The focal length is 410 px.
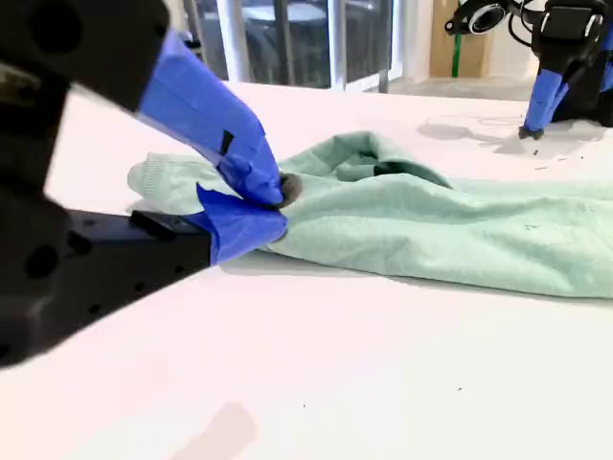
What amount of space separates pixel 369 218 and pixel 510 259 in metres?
0.05

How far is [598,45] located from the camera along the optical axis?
19.4cm

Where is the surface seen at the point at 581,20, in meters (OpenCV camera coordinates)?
(0.111, -0.097, 0.187)

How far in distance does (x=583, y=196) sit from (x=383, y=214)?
69 millimetres

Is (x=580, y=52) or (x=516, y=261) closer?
(x=516, y=261)

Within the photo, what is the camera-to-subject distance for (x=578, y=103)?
0.23 metres

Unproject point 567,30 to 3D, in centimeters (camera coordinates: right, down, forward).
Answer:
(10.7, -9.5, 19.0)

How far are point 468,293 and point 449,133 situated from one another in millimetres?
137

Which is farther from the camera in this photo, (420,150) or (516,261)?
(420,150)

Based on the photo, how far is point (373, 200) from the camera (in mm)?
143

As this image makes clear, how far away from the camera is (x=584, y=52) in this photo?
0.19 m

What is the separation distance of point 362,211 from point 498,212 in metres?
0.05

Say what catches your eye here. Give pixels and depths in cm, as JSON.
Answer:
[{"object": "shirt", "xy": [431, 216], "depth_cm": 14.3}]

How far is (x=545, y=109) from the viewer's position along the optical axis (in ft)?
0.66

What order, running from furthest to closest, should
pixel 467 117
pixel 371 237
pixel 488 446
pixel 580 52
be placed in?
pixel 467 117 → pixel 580 52 → pixel 371 237 → pixel 488 446

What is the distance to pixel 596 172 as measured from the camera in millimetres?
183

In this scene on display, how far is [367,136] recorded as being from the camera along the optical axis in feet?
0.60

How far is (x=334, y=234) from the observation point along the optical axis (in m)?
0.14
